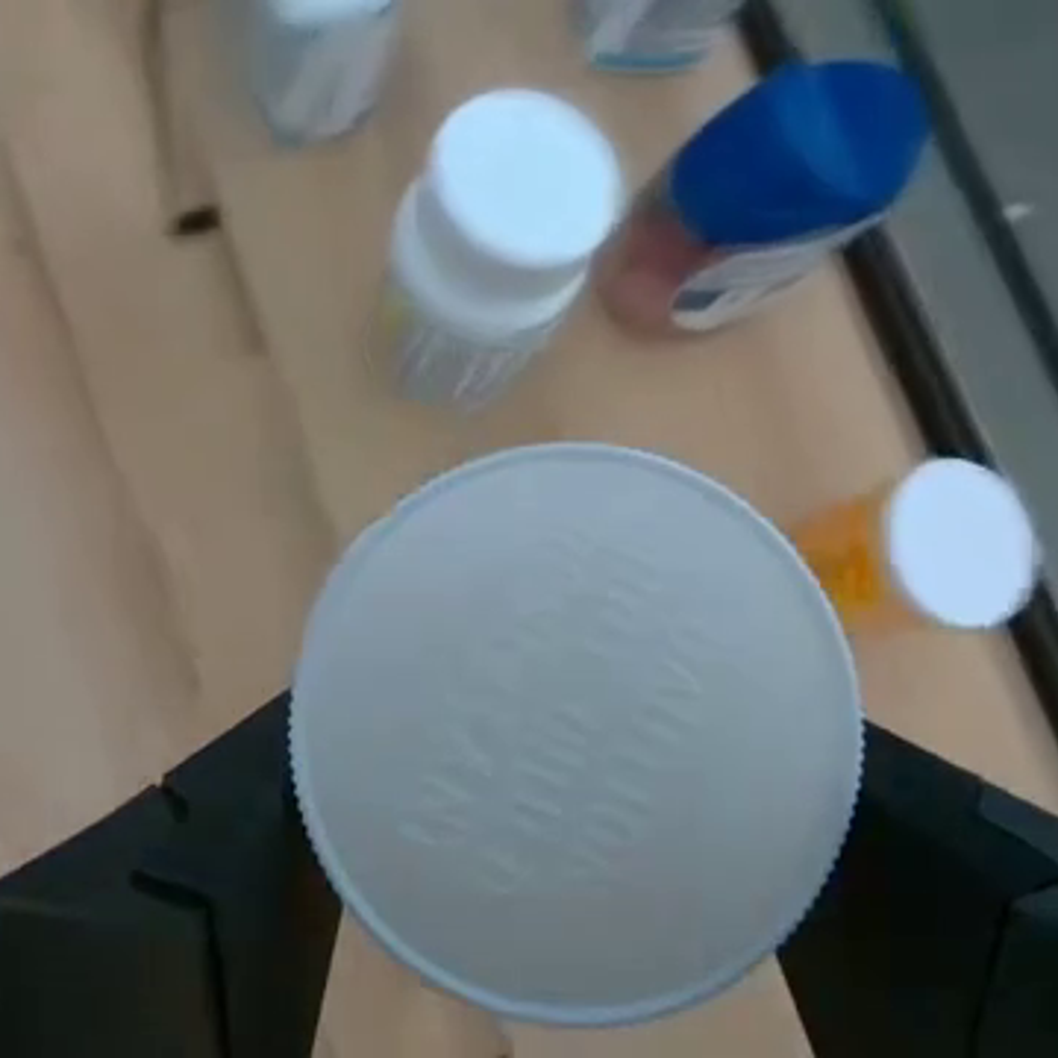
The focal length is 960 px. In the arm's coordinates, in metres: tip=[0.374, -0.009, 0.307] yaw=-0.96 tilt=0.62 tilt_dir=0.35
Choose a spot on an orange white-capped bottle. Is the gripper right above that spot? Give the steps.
Orange white-capped bottle: at (577, 730)
Spot straight below the gripper: (550, 697)
Offset right in the image ≈ -0.008 m, after correcting for the viewing angle (in raw pixels, the point is right of the landing spot)
Offset up in the image ≈ -0.006 m
Image right, in the arm's axes = (cos(yaw), sin(yaw)) = (cos(-0.96), sin(-0.96)) = (0.574, -0.819)
Image up, in the arm's axes = (-sin(yaw), cos(yaw)) = (0.819, 0.574)
Move = offset right × image right + offset up × image up = -0.008 × (0.574, -0.819) + (-0.006) × (0.819, 0.574) = (-0.010, 0.003) m
Goal = tip + move = (0.374, -0.009) + (-0.010, 0.003) = (0.364, -0.006) m
Length of the move = √((-0.010)² + 0.003²) = 0.010 m
Lined up (within 0.02 m)? 0.010 < 0.02, so yes
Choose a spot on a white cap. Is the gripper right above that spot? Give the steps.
White cap: at (380, 880)
Spot straight below the gripper: (550, 697)
Offset right in the image ≈ -0.023 m
Offset up in the image ≈ -0.017 m
Image right, in the arm's axes = (cos(yaw), sin(yaw)) = (cos(-0.96), sin(-0.96)) = (0.574, -0.819)
Image up, in the arm's axes = (-sin(yaw), cos(yaw)) = (0.819, 0.574)
Move = offset right × image right + offset up × image up = -0.023 × (0.574, -0.819) + (-0.017) × (0.819, 0.574) = (-0.027, 0.009) m
Goal = tip + move = (0.374, -0.009) + (-0.027, 0.009) = (0.347, 0.000) m
Length of the move = √((-0.027)² + 0.009²) = 0.028 m
Lined up (within 0.02 m)? 0.028 ≥ 0.02, so no
